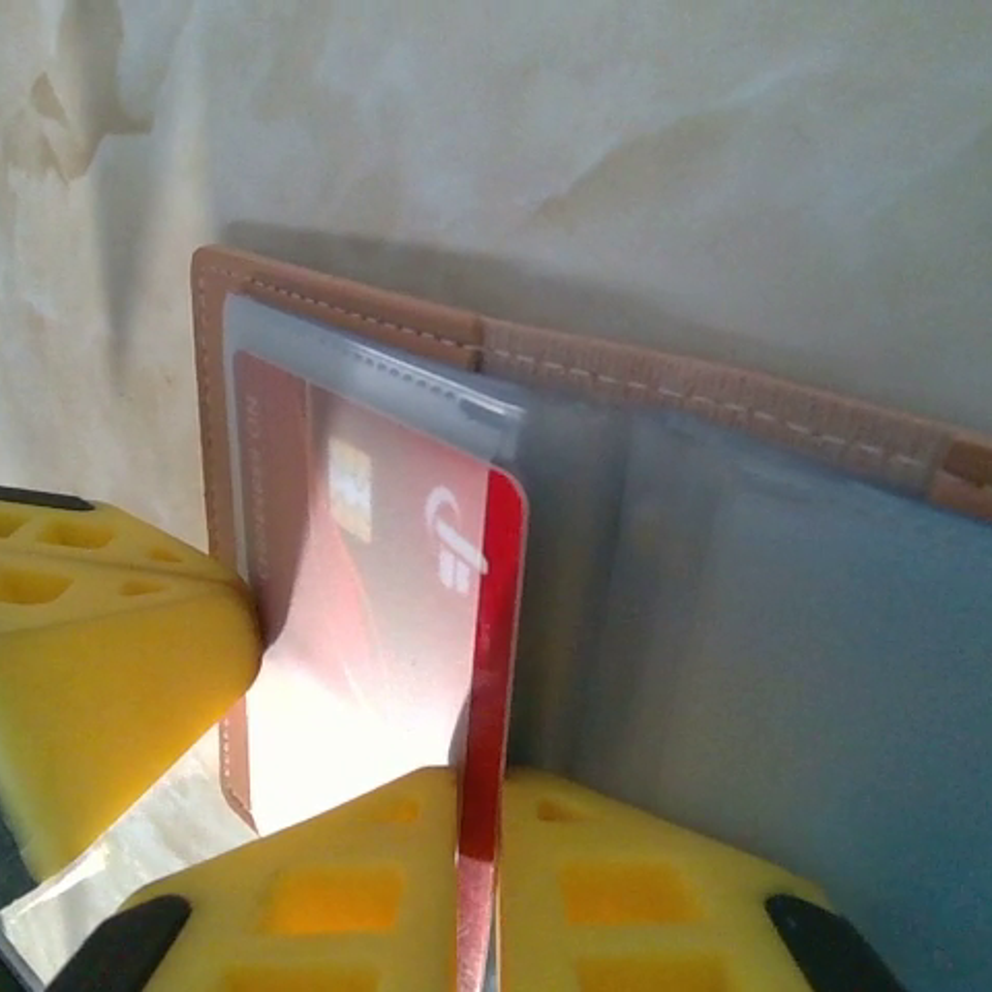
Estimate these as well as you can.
* **fingertips to the red credit card:** 0.04m
